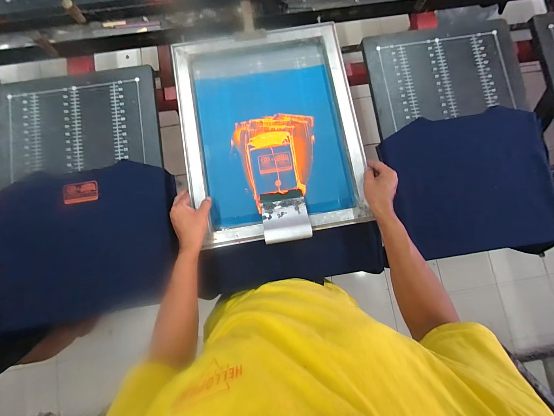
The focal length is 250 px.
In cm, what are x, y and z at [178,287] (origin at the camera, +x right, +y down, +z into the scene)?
(-18.4, 14.9, 47.6)

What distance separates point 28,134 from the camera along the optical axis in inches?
24.56

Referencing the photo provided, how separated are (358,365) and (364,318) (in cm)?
9.3

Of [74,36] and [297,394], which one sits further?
[74,36]

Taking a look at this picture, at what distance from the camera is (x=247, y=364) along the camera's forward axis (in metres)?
0.269

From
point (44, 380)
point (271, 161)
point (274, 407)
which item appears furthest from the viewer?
point (44, 380)

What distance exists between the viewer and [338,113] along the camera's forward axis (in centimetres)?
62.5

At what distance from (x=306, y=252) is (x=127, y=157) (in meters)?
0.492

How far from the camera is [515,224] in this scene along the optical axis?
0.680 metres

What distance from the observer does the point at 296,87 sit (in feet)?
2.168

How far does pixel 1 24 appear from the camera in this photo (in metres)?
0.673

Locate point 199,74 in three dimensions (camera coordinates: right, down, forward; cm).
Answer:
(-19.8, -34.1, 65.1)

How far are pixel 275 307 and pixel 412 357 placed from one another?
0.188m

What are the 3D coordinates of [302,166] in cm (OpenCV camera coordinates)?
(6.2, -10.1, 62.0)

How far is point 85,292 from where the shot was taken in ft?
2.288

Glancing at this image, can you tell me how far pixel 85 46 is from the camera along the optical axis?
660 mm

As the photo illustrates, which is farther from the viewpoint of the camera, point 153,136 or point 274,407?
point 153,136

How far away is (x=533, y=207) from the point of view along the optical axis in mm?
633

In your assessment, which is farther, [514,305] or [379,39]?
[514,305]

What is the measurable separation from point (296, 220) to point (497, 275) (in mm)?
1422

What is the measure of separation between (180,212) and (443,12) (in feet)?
5.355

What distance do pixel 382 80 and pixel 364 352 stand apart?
643 mm

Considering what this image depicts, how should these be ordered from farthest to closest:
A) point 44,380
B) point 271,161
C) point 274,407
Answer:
point 44,380
point 271,161
point 274,407
